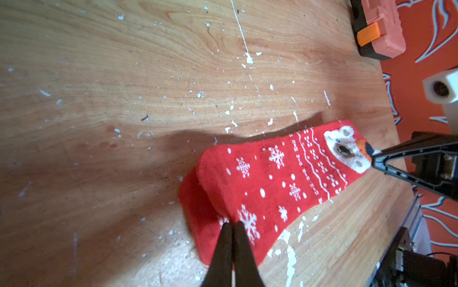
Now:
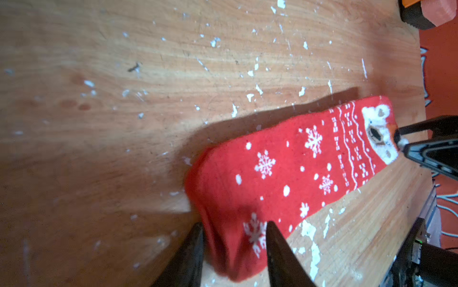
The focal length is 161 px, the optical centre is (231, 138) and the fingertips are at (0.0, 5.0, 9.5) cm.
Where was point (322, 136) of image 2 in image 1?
[284, 153]
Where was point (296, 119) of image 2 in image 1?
[260, 141]
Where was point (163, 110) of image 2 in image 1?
[163, 144]
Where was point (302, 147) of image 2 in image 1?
[267, 160]
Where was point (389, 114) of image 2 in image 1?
[354, 132]
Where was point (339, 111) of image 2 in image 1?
[298, 135]
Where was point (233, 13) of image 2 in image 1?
[213, 72]
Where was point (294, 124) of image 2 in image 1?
[258, 145]
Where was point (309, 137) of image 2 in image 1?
[272, 153]
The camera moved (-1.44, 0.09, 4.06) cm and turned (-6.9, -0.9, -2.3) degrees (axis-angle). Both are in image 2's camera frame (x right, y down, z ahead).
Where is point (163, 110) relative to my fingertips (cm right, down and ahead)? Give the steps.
Same point in image 1: (163, 144)
Lens distortion: small, but non-square pixels can throw off triangulation
Depth ≈ 8.7 cm
Right of the camera = (x − centre x) × depth / focal length = (163 − 231) × 8.7 / 161 = -3.7 cm
Down from the camera = (y − centre y) × depth / focal length = (110 − 138) × 8.7 / 161 = -1.5 cm
Offset = (right, down, depth) − fingertips = (-3.7, -1.5, 8.7) − (0.0, 5.0, 9.5) = (-3.7, -6.5, -0.8) cm
Between the fingers? no
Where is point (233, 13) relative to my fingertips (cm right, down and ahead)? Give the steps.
Same point in image 1: (213, 72)
Lens distortion: small
Corrected for the turn = (213, 72) rotated by (6.9, 0.9, 2.3) degrees = (218, 48)
Parallax in y = 48 − 13 = 35 px
Pixels from centre = 48 − 138 = -90 px
Depth = (focal length × move down − pixels from centre × move ahead) / parallax = (161 × 0.09 − (-90) × 4.06) / 35 = (14.49 − (-365.4)) / 35 = 379.89 / 35 = 10.9 cm
Right of the camera ≈ 0.1 cm
Down from the camera ≈ -8.0 cm
Offset = (right, down, depth) − fingertips = (0.1, -8.0, 10.9) − (0.0, 5.0, 9.5) = (0.1, -13.0, 1.4) cm
Between the fingers? no
